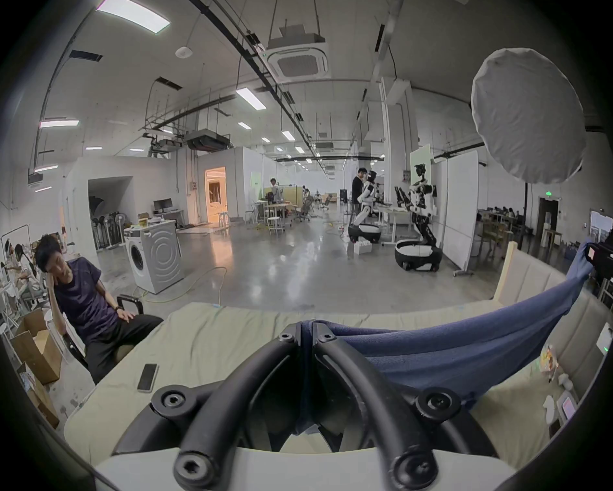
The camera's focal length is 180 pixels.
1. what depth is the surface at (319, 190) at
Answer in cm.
691.9 centimetres.
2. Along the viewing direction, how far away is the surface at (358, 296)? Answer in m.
1.918 metres.
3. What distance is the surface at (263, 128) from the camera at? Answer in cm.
642.5 centimetres.
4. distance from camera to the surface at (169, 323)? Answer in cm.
74.6 centimetres.
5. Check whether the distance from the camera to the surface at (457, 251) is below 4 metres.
Yep.
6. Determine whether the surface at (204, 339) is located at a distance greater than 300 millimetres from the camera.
Yep.
